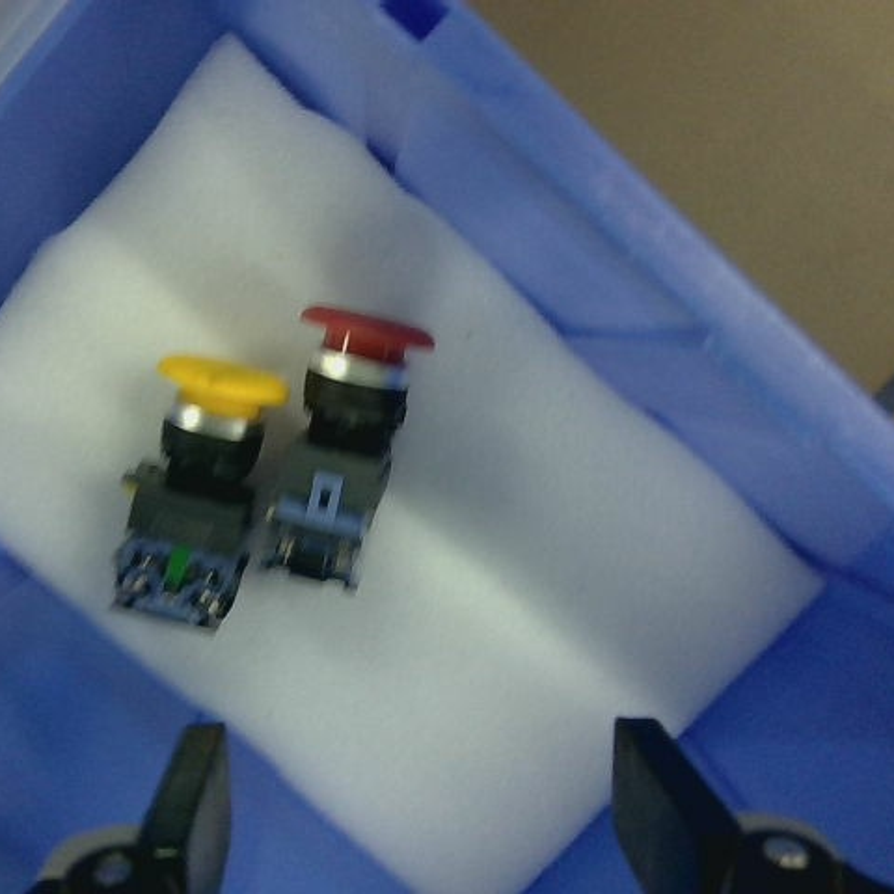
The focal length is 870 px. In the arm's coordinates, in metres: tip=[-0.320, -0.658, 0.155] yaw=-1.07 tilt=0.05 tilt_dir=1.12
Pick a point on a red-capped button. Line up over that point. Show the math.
Red-capped button: pixel (369, 336)
Where the gripper would land: (402, 597)
Error right in the picture: about -0.007 m
Error up in the picture: about 0.083 m
Picture right, in the arm's axes = (cos(yaw), sin(yaw)) = (cos(-1.07), sin(-1.07)) = (0.480, -0.877)
Picture up, in the arm's axes = (-sin(yaw), cos(yaw)) = (0.877, 0.480)
Move = error right * picture right + error up * picture up = -0.007 * (0.480, -0.877) + 0.083 * (0.877, 0.480) = (0.069, 0.046) m
New position = tip + move = (-0.320, -0.658) + (0.069, 0.046) = (-0.251, -0.612) m
Distance to move = sqrt(0.069^2 + 0.046^2) = 0.083 m
Already lined up (within 0.02 m)? 0.083 >= 0.02, so no
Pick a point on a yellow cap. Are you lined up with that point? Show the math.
Yellow cap: pixel (228, 390)
Where the gripper would land: (402, 597)
Error right in the picture: about -0.047 m
Error up in the picture: about 0.069 m
Picture right, in the arm's axes = (cos(yaw), sin(yaw)) = (cos(-1.07), sin(-1.07)) = (0.480, -0.877)
Picture up, in the arm's axes = (-sin(yaw), cos(yaw)) = (0.877, 0.480)
Move = error right * picture right + error up * picture up = -0.047 * (0.480, -0.877) + 0.069 * (0.877, 0.480) = (0.038, 0.074) m
New position = tip + move = (-0.320, -0.658) + (0.038, 0.074) = (-0.282, -0.584) m
Distance to move = sqrt(0.038^2 + 0.074^2) = 0.083 m
Lined up (within 0.02 m)? 0.083 >= 0.02, so no
